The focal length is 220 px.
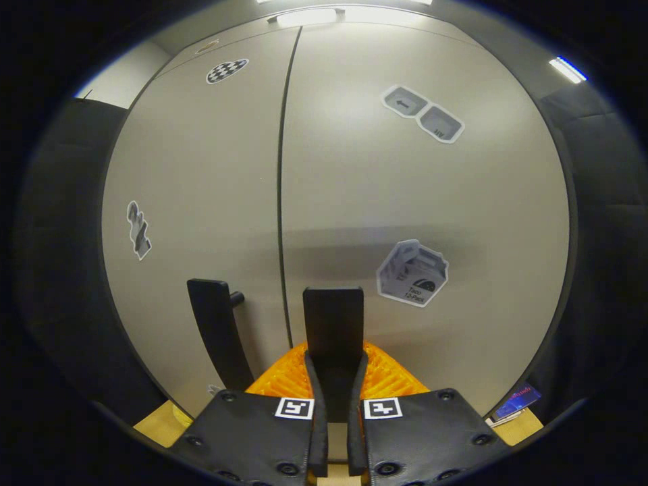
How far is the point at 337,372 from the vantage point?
10.1 centimetres

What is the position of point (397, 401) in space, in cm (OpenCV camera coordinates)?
(2.5, 6.5, 5.4)

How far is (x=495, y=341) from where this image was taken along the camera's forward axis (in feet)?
0.396

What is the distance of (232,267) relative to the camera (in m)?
0.140

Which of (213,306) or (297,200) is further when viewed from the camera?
(297,200)

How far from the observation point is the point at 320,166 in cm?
12.7

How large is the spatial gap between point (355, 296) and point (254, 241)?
7.7cm

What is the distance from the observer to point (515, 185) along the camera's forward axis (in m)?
0.108

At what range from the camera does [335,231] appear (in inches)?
5.10

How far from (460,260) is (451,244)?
1.5 cm

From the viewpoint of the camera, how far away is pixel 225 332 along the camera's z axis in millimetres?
109

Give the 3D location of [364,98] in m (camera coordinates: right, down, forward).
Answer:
(0.026, -0.116, 0.118)

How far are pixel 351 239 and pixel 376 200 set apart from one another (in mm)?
31

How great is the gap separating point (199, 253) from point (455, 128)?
21.4 cm

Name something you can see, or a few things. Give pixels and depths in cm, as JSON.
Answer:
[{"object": "cabinet", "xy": [430, 202], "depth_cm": 12.1}]

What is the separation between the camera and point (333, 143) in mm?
124

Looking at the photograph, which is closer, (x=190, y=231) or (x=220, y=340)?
(x=220, y=340)
